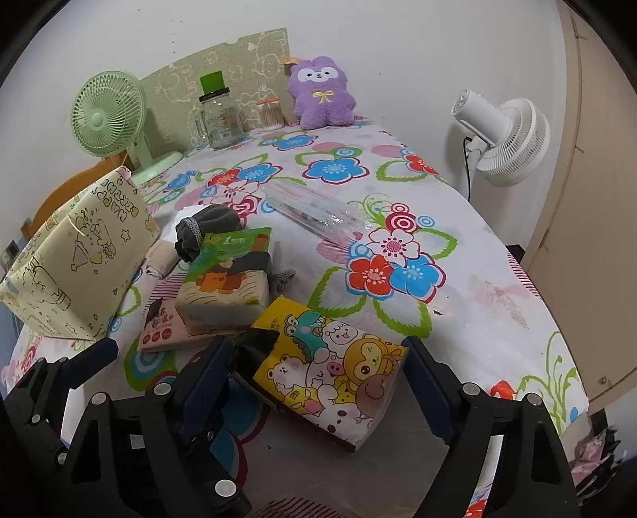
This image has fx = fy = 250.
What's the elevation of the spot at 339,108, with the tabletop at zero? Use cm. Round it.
Its height is 4 cm.
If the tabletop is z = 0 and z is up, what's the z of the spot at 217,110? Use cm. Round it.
It's 9 cm up.
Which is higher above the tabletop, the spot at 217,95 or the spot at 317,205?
It's the spot at 217,95.
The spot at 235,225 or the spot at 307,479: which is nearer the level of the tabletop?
It's the spot at 307,479.
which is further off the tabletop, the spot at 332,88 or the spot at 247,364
It's the spot at 332,88.
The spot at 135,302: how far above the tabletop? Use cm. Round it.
It's 0 cm up.
